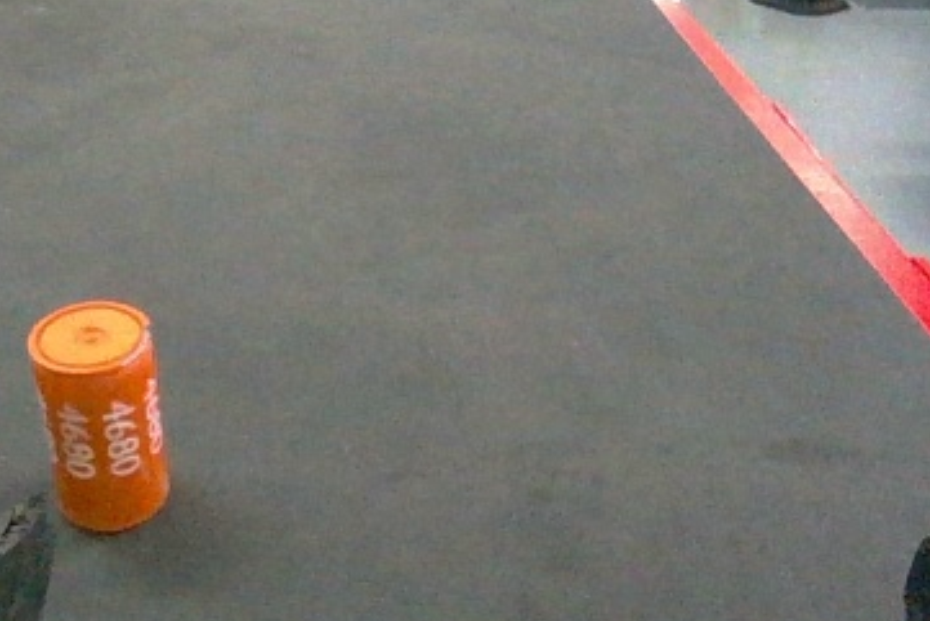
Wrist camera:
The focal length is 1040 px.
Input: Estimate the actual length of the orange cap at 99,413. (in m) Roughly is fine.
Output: It's about 0.09 m long.
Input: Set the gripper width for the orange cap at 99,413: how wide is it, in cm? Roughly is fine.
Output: 4 cm or so.
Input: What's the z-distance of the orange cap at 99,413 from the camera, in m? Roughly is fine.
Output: Maybe 0.38 m.
